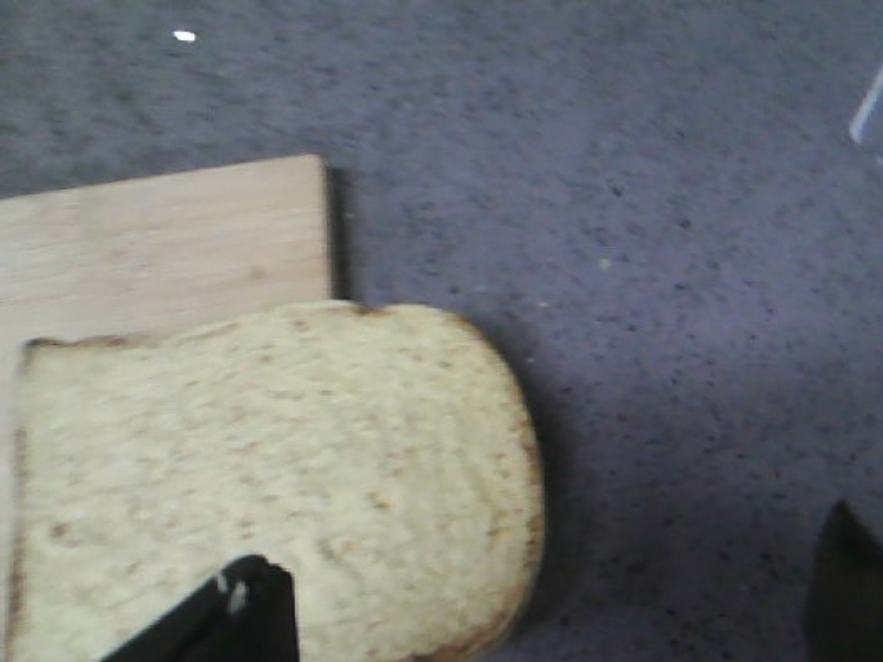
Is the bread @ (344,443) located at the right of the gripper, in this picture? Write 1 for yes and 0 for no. 0
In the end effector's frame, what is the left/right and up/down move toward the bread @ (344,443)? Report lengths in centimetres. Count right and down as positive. (-5.7, 2.8)
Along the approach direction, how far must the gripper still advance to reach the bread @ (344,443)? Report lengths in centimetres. 11.6
